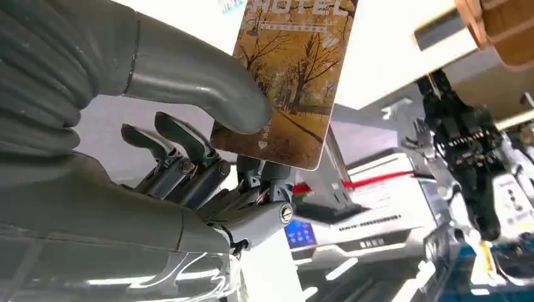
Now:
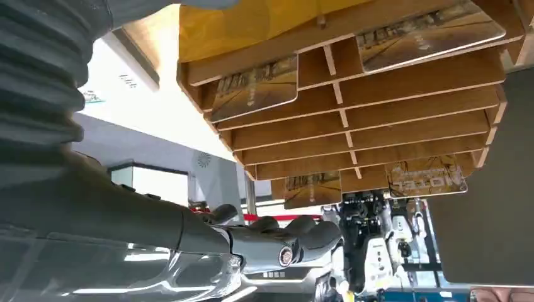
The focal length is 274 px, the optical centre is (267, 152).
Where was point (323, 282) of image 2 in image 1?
[433, 241]
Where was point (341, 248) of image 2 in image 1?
[460, 195]
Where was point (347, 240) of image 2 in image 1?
[465, 185]
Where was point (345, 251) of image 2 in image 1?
[465, 197]
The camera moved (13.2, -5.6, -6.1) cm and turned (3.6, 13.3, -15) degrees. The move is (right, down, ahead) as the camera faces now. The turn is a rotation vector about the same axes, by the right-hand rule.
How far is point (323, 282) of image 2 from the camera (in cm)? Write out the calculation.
Match in image 1: (433, 241)
Lens distortion: small
Without the rotation = (433, 241) rotated by (-3.6, -13.3, 15) degrees = (331, 281)
Disparity in x = 331 - 323 = 8 px, too small to triangulate
Depth by eye: about 496.4 cm
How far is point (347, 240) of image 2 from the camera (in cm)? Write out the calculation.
Match in image 1: (465, 185)
Lens distortion: small
Without the rotation = (465, 185) rotated by (-3.6, -13.3, 15) degrees = (368, 235)
Disparity in x = 368 - 347 = 21 px
Pixels from centre = 368 - 267 = 101 px
Depth = (focal length * move right - pixels from centre * move ahead) / disparity = (274 * 13.2 - 101 * (-6.1)) / 21 = (3616.8 - (-616.1)) / 21 = 4232.9 / 21 = 201.6 cm
